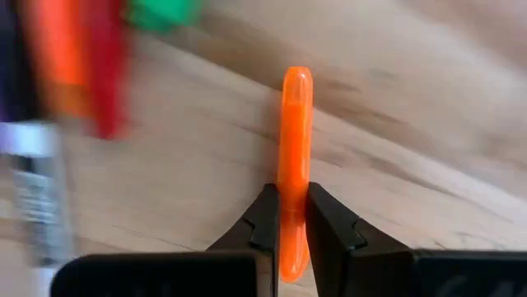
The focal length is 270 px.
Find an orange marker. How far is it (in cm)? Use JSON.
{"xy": [297, 95], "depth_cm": 9.2}
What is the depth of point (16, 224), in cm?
10.7
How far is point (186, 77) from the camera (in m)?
0.095
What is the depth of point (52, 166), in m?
0.100
